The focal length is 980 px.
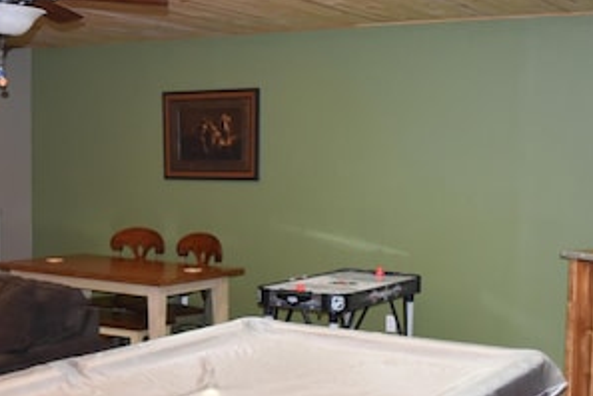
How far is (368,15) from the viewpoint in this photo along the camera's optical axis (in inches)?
233

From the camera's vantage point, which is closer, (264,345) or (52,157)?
(264,345)

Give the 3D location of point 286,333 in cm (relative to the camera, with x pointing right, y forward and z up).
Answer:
(-4, 386, -53)

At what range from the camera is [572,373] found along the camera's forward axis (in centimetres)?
490

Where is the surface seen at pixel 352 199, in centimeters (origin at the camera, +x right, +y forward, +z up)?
(37, 660, -1)

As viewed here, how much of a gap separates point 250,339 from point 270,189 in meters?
3.24

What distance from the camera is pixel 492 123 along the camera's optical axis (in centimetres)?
610

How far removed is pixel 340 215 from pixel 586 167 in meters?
1.62

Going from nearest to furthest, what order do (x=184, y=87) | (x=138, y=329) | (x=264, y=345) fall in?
(x=264, y=345), (x=138, y=329), (x=184, y=87)

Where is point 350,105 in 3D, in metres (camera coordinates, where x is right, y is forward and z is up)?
(0.35, 6.58, 0.61)

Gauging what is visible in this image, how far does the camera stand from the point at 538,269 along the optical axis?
600 cm

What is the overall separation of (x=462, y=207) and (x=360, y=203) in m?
0.70

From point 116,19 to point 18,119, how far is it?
2288 mm

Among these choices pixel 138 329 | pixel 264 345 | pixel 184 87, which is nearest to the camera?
pixel 264 345

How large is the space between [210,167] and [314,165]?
0.86 metres

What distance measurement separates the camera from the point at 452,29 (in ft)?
20.3

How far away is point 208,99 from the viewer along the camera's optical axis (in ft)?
23.4

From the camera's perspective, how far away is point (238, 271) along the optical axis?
632 cm

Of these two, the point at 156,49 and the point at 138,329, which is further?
the point at 156,49

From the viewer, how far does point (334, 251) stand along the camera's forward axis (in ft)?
22.0

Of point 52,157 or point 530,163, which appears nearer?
point 530,163

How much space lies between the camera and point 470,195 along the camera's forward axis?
20.3 feet

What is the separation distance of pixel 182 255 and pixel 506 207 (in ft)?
7.65
